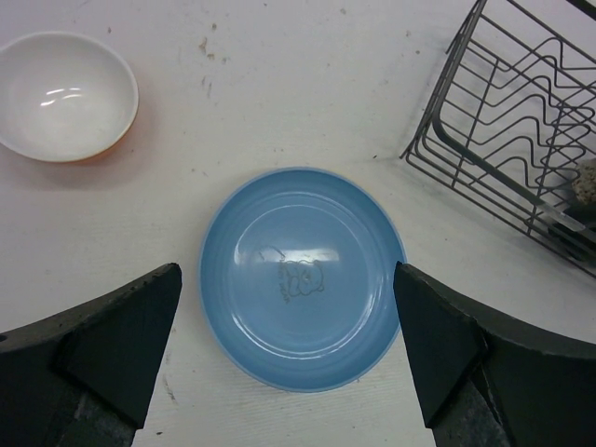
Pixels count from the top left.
1. please estimate depth for the spot at pixel (366, 402)
35.4 centimetres
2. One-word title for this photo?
Tableware
3. Give me the depth of the plate at (303, 277).
34.4 centimetres
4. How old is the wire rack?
Can't tell from the photo.
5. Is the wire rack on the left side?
No, the wire rack is on the right side, near the top.
